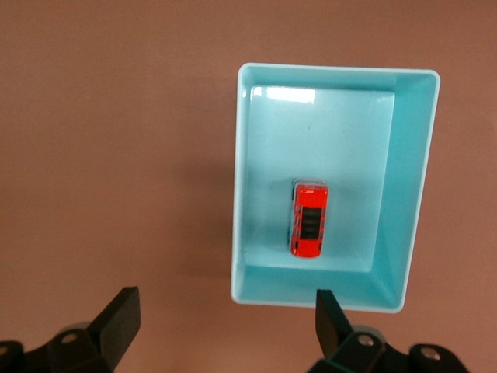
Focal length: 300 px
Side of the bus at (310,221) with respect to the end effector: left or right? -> right
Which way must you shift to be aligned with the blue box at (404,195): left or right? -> right
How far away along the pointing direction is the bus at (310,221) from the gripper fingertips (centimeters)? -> 27.4
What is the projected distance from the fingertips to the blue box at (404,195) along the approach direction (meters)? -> 0.256
